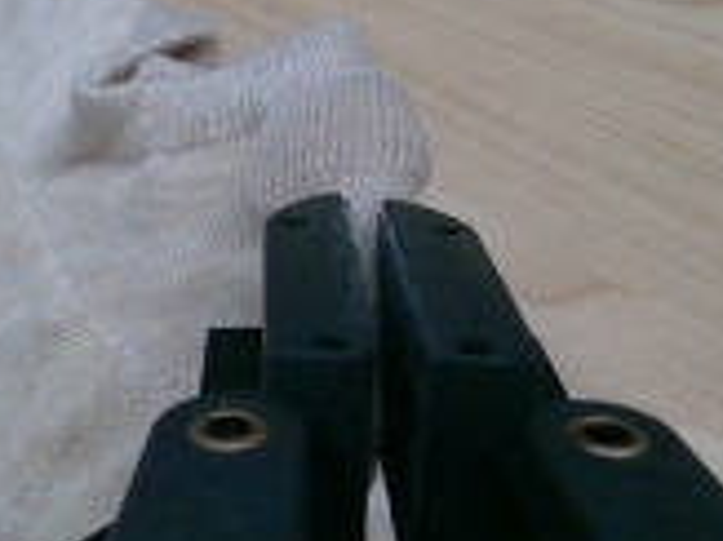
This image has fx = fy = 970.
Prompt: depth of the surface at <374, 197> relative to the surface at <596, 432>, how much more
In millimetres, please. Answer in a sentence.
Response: Along the optical axis, the surface at <374, 197> lies beyond the surface at <596, 432> by 30 millimeters.

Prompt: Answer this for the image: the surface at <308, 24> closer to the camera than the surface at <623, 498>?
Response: No

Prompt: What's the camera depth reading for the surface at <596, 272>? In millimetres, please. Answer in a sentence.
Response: From the lens, the surface at <596, 272> is about 188 millimeters away.

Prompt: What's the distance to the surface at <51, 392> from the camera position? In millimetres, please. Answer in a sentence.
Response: The z-distance from the camera to the surface at <51, 392> is 95 millimeters.

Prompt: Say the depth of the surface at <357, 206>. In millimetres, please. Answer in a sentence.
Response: The distance from the camera to the surface at <357, 206> is 103 millimeters.

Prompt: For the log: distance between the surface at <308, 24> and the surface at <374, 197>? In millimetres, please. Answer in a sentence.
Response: Going straight from the surface at <308, 24> to the surface at <374, 197> covers 138 millimeters.

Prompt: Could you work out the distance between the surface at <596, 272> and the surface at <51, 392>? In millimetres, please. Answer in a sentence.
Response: The surface at <51, 392> lies at a distance from the surface at <596, 272> of about 120 millimeters.

